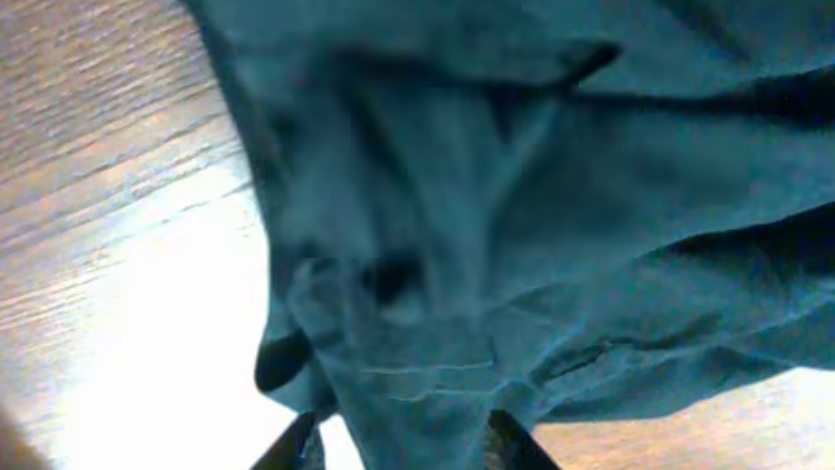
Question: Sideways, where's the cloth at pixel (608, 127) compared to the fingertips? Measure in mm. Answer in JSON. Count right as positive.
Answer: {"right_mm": 46}

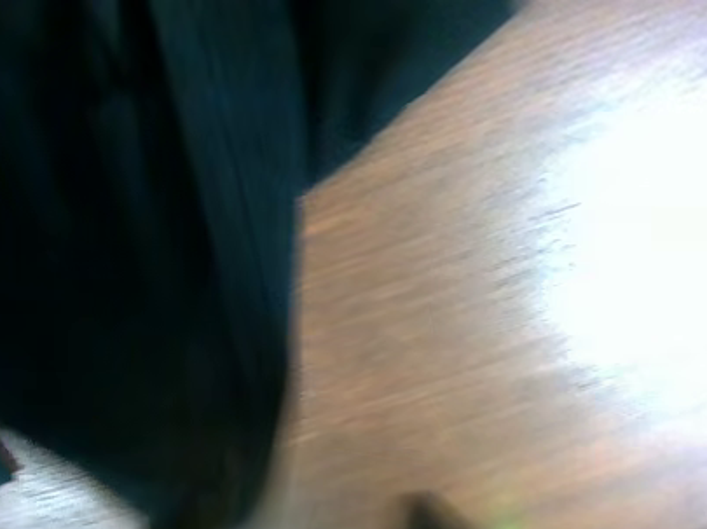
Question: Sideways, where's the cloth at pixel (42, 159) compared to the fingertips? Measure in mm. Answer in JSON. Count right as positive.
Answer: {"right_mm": -70}

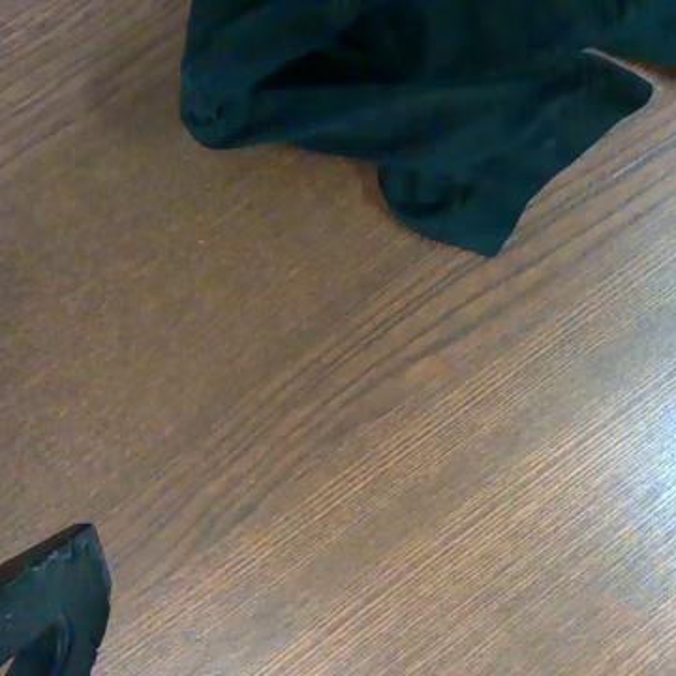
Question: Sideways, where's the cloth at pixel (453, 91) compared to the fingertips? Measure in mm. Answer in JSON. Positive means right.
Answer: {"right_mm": 20}

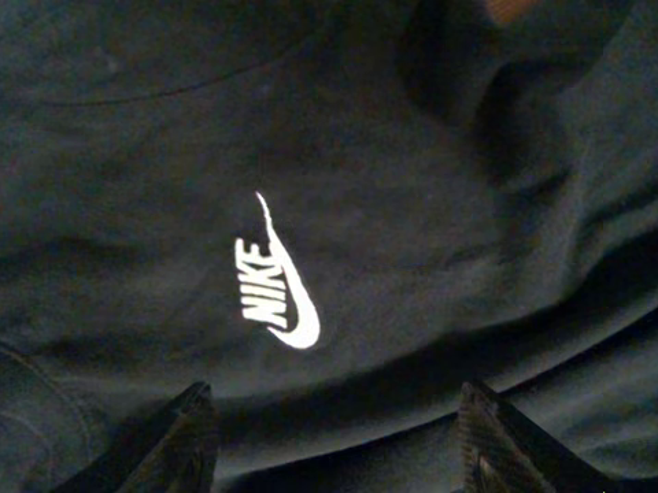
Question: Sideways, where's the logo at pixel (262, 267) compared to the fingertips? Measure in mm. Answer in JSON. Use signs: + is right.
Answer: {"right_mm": -26}

